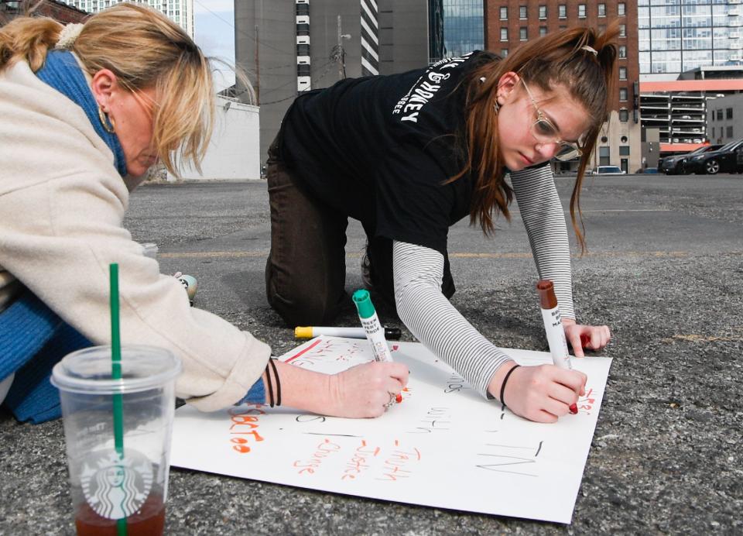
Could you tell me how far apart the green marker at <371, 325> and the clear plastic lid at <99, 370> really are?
About 39.7 cm
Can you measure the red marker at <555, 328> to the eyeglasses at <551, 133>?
About 25.7 cm
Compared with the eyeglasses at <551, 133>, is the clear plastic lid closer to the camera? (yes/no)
Yes
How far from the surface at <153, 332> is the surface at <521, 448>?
About 38.2 cm
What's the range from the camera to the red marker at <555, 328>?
About 118.2 cm
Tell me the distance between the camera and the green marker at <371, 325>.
About 118.7 cm
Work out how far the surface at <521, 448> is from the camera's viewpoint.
About 109.9 cm
